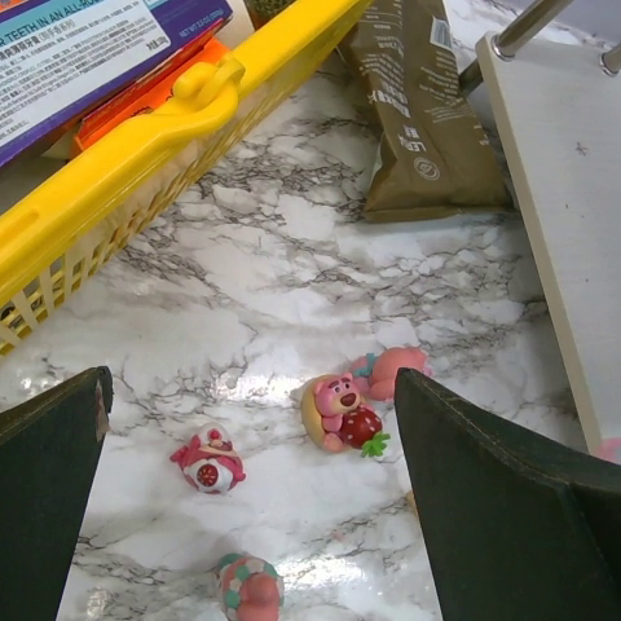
- Is the pink plastic toy @ <210, 462> less than 42 cm from the gripper's fingertips? Return a boolean.
- true
- Current distance from fingertips to the strawberry @ <362, 426>?
- 23.7 cm
